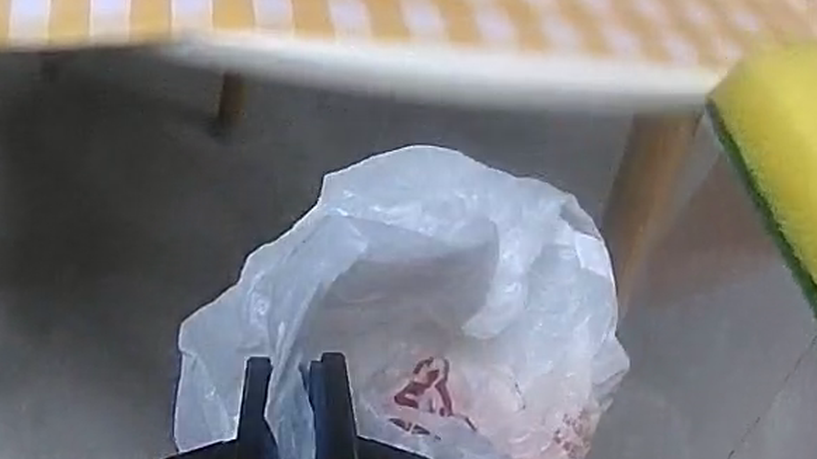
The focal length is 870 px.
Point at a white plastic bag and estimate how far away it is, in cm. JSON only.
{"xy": [461, 287], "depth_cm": 13.8}
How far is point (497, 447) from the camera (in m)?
0.129
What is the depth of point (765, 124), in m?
0.180
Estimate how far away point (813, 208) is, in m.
0.171
